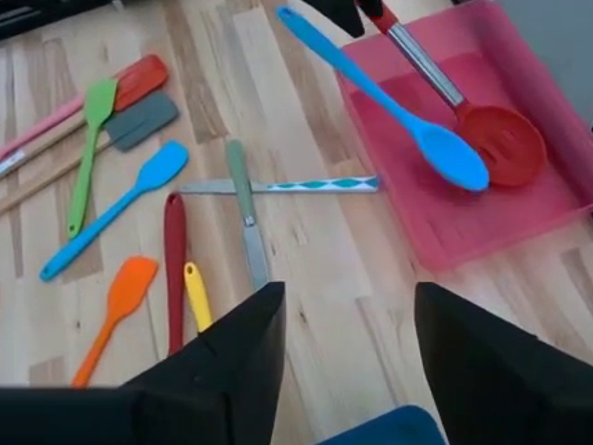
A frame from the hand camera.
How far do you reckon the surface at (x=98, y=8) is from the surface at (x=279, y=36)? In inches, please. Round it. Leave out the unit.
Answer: 11
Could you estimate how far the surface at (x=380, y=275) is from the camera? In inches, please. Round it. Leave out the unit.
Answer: 17
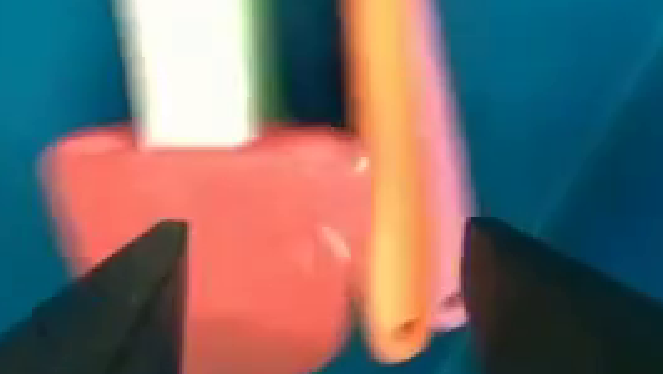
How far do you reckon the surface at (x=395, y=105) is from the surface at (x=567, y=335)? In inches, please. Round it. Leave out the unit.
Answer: 3
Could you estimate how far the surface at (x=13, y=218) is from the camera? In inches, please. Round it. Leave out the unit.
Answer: 7
